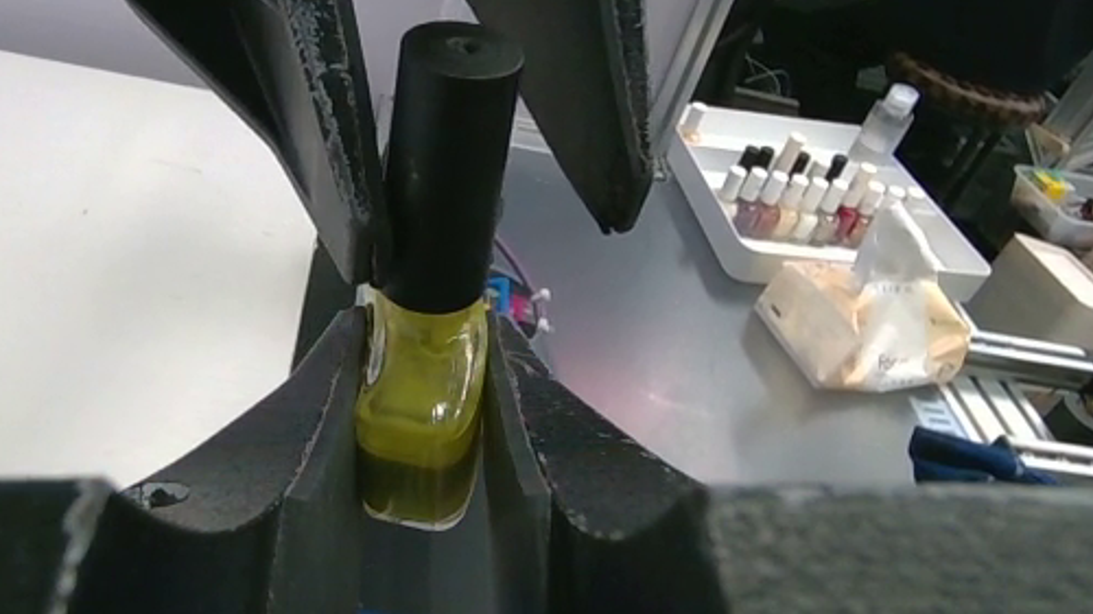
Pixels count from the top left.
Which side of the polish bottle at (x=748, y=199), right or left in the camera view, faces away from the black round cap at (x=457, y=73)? Right.
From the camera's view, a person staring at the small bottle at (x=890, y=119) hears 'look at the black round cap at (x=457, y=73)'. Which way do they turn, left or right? Left.
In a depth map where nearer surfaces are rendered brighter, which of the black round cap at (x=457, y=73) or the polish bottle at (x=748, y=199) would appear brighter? The black round cap.
